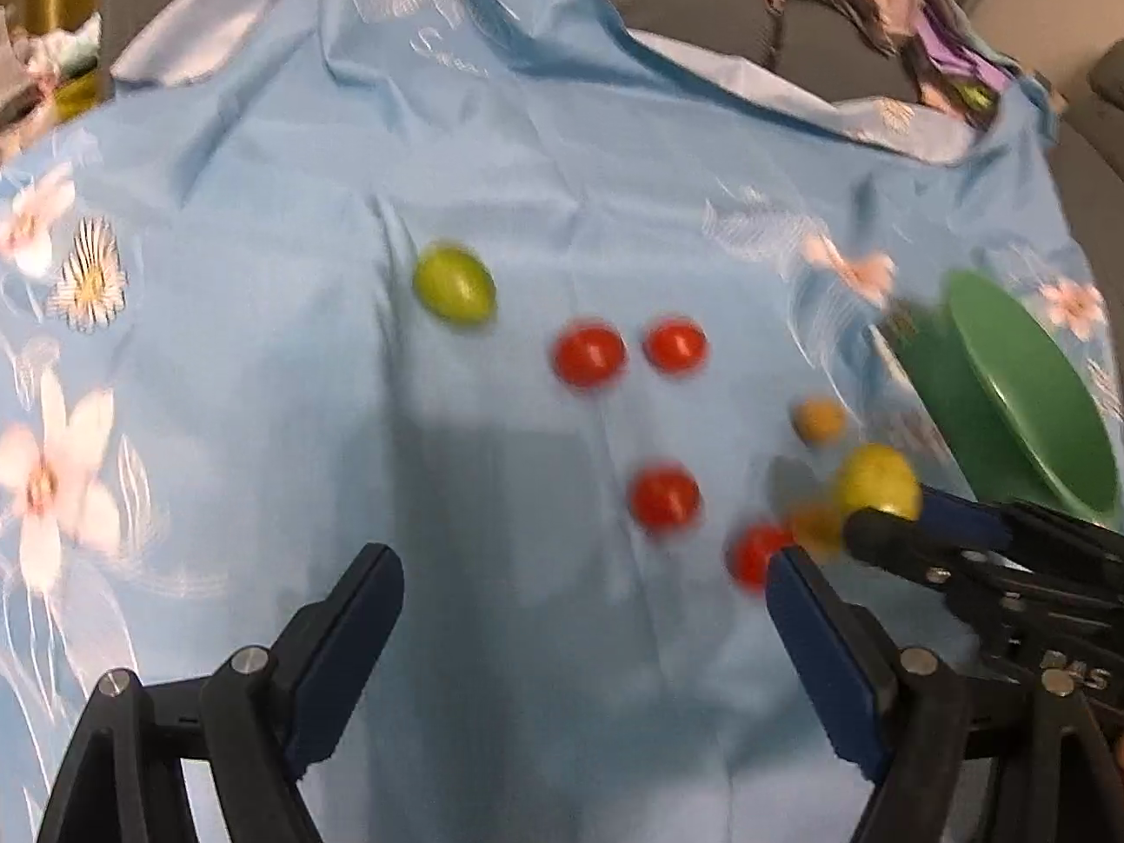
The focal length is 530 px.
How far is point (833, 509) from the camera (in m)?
0.179
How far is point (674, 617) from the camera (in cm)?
19.2
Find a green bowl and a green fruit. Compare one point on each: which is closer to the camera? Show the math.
Green bowl: at (1025, 381), depth: about 33.3 cm
Green fruit: at (455, 283), depth: about 22.6 cm
Comparison: 22.6 < 33.3
Closer to the camera: green fruit
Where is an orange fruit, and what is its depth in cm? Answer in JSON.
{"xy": [821, 421], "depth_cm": 25.6}
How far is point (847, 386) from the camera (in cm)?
30.0
